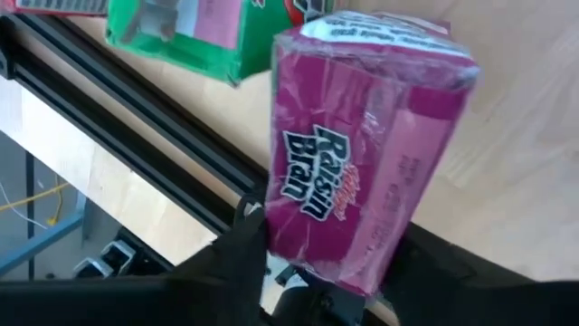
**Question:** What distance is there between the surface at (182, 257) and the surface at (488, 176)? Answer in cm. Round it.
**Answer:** My estimate is 30 cm.

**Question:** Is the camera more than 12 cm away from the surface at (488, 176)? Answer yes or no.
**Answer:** yes

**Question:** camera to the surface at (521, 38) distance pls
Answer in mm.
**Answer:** Somewhere near 140 mm.

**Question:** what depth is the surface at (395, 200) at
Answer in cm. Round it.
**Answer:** I'd estimate 7 cm.

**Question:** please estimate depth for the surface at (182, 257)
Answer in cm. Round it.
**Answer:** Around 33 cm.

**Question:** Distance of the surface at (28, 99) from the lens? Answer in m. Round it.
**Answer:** Roughly 0.30 m from the viewpoint.

